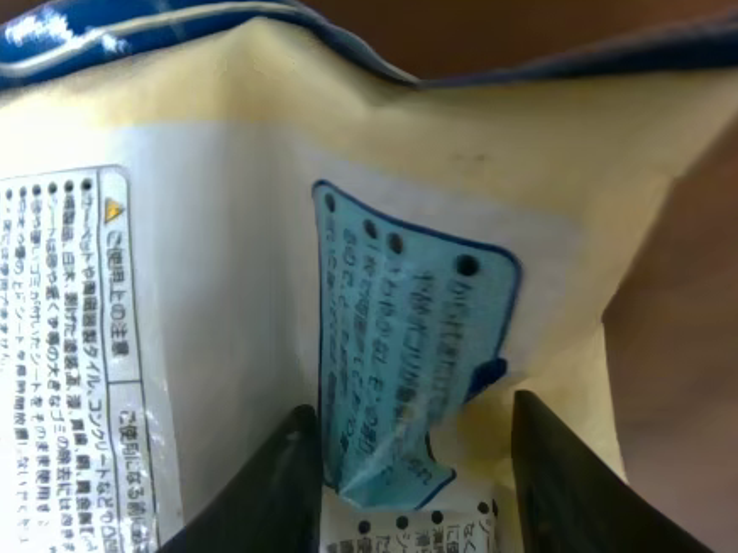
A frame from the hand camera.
Q: how far the bag at pixel x=264, y=225 from gripper fingers
[1] 4.6 cm
[2] 9.4 cm
A: [1]
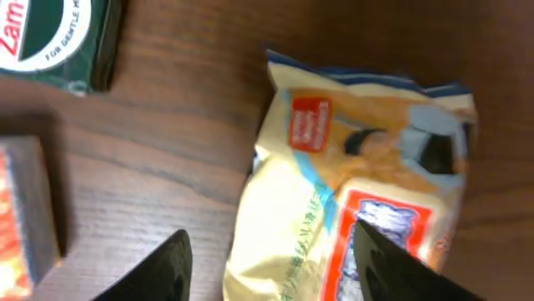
Q: how far the bag at pixel x=364, y=143 from gripper fingers
[1] 6.6 cm
[2] 3.7 cm
[3] 11.7 cm
A: [1]
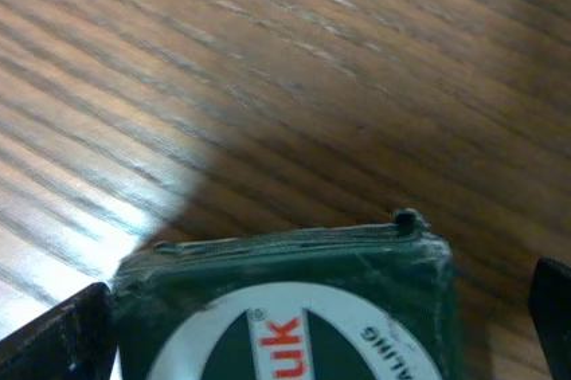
Q: how far the dark green packet at pixel x=308, y=312 from gripper fingers
[1] 2.1 cm
[2] 3.9 cm
A: [1]
